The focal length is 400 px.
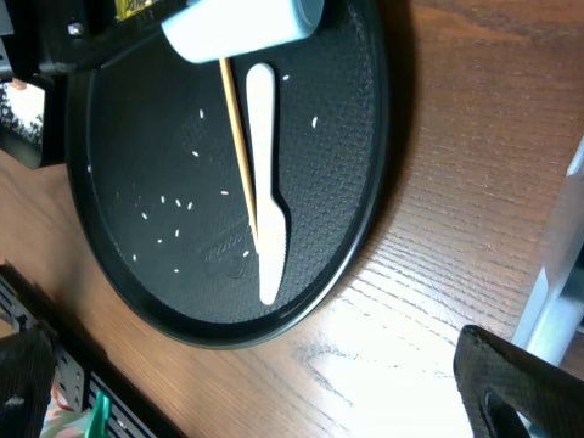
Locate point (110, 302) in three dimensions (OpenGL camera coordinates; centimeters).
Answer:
(-20.7, -9.5, -43.1)

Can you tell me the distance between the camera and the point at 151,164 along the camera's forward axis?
1.178ft

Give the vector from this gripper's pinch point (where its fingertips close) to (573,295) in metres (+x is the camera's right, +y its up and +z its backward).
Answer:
(0.087, 0.013, -0.022)

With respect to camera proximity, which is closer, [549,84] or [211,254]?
[549,84]

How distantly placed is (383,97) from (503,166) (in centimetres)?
7.0

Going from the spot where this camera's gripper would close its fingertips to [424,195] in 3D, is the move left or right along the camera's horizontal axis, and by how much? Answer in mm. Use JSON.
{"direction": "right", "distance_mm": 84}

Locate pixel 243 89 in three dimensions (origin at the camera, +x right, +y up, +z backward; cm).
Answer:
(-3.6, 9.6, -29.0)

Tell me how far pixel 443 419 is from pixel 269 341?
128 mm

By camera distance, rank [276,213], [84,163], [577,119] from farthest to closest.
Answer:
[84,163], [276,213], [577,119]

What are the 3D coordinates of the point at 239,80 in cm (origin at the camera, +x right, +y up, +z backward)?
(-4.0, 10.3, -29.1)

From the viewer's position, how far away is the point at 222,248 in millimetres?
320

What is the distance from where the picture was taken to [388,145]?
0.225 meters

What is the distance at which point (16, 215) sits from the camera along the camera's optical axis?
1.804 feet

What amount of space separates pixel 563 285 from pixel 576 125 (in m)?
0.111

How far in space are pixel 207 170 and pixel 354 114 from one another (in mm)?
134

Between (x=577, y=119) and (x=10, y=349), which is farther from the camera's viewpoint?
(x=577, y=119)

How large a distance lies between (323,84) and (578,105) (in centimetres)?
13.2

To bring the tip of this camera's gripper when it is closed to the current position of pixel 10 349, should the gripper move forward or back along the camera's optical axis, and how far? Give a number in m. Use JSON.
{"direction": "back", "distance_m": 0.020}

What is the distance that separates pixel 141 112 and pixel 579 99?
0.322 m

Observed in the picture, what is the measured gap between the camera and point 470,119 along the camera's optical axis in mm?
217

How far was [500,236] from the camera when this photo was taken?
215mm

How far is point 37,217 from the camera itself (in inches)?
20.13

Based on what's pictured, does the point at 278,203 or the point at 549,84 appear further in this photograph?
the point at 278,203

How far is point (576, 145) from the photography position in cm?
19.4

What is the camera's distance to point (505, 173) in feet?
0.689

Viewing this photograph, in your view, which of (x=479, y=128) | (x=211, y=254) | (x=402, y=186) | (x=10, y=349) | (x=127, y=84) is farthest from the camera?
(x=127, y=84)

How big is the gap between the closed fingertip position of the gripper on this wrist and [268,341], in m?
0.223
